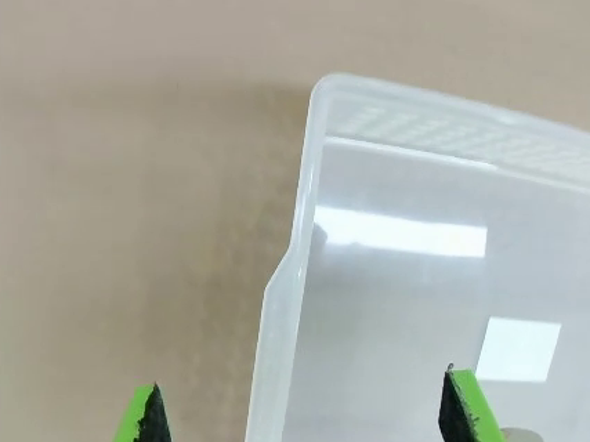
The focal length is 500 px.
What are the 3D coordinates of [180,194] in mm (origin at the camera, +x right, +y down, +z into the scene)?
(-53, -13, 229)

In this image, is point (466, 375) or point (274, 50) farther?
point (274, 50)

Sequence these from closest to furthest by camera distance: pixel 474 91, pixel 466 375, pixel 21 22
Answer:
pixel 466 375 < pixel 21 22 < pixel 474 91

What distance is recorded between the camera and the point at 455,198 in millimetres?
255

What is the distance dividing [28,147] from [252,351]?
5.84 inches

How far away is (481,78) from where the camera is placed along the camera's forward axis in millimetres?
251

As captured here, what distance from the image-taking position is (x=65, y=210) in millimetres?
220

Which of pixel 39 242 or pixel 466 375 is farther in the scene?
pixel 39 242

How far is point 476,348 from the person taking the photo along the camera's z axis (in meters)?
0.266

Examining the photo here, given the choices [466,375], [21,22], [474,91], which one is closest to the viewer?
[466,375]

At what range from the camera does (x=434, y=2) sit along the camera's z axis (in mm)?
242

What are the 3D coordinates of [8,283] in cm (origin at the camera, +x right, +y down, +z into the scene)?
(-14.0, 3.0, 21.7)

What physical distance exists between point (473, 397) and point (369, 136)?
14.7cm

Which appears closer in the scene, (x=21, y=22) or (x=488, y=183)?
(x=21, y=22)

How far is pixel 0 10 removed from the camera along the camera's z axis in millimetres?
202

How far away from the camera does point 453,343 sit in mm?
263

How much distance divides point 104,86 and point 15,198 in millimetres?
68

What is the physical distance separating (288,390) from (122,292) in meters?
0.094

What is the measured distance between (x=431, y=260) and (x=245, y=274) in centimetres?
9.7

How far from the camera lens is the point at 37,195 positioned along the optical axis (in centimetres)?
21.6

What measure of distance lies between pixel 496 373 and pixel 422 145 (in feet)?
0.464

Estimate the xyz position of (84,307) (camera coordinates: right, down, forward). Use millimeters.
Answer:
(-101, 41, 225)

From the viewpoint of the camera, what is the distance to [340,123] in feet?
0.757
